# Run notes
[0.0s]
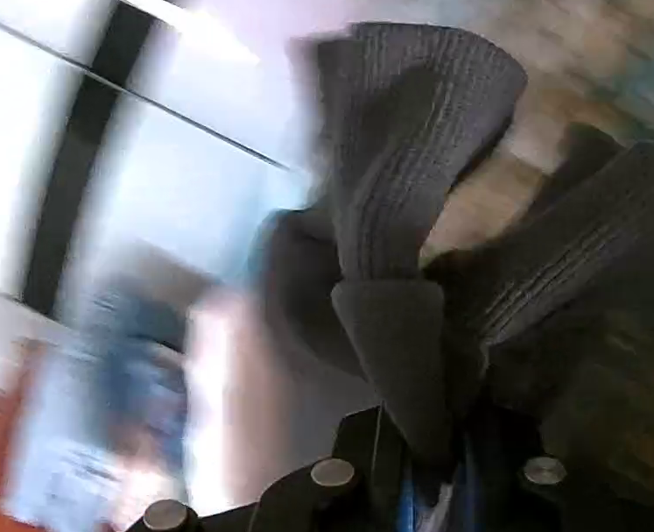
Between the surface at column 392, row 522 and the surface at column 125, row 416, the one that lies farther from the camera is the surface at column 125, row 416.
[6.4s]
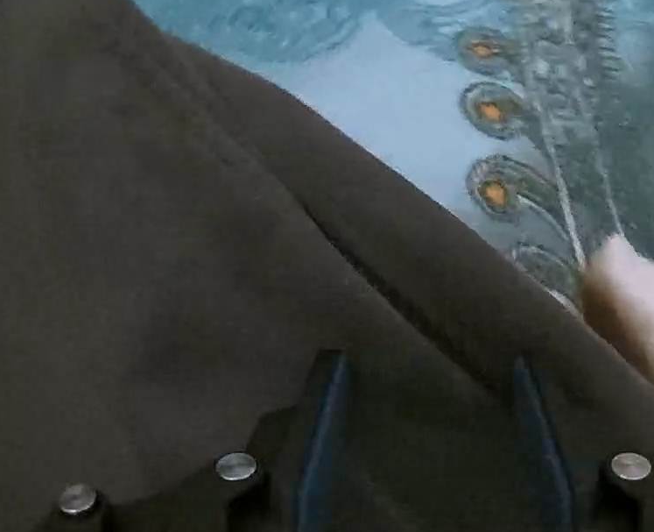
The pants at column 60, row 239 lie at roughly 0.12 m from the camera.
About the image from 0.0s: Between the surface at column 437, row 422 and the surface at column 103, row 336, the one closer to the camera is the surface at column 437, row 422.
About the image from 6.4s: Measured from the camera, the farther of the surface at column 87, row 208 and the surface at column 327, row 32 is the surface at column 327, row 32.
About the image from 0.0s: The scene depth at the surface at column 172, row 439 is 1.32 m.
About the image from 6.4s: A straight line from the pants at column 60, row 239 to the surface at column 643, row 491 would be 0.13 m long.
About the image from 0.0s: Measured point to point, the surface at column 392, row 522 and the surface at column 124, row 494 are 1.40 m apart.
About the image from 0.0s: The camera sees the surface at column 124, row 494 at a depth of 1.24 m.
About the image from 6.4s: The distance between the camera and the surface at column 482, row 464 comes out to 0.10 m.
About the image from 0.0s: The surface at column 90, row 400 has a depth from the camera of 1.20 m.
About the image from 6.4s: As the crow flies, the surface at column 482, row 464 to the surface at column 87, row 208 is 0.10 m.
